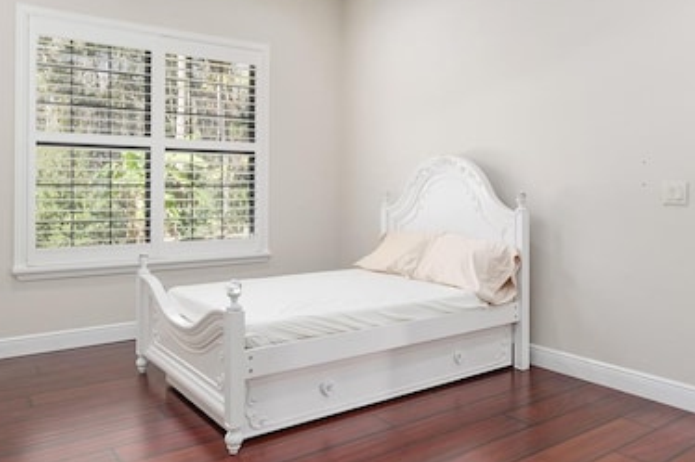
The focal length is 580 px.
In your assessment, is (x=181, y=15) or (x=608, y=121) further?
(x=181, y=15)

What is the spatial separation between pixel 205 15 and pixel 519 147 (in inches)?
107

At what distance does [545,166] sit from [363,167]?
1.95 m

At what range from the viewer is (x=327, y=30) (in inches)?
210

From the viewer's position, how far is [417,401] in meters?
3.22

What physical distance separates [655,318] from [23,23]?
4.36m

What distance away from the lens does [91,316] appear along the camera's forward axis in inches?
169

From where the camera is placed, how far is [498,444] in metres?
2.68

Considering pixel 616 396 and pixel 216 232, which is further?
pixel 216 232

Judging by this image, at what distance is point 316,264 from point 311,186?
0.72m

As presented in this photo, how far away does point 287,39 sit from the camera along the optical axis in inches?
200

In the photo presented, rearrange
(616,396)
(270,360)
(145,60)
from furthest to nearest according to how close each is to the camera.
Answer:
1. (145,60)
2. (616,396)
3. (270,360)

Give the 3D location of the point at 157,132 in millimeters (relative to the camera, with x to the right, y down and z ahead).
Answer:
(-1461, -766, 4437)

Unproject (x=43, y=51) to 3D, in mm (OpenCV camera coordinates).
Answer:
(-2109, -1260, 3984)

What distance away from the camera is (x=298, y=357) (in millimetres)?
2788

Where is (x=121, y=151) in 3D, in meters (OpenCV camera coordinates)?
(-1.68, -0.61, 4.32)

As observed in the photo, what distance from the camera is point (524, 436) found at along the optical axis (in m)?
2.76

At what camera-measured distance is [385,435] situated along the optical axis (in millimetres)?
2796

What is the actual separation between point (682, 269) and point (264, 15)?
375 centimetres

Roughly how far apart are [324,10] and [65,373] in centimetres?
369

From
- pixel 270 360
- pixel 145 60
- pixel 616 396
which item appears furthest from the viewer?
pixel 145 60

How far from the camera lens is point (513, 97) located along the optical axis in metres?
3.82

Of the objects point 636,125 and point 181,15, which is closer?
point 636,125
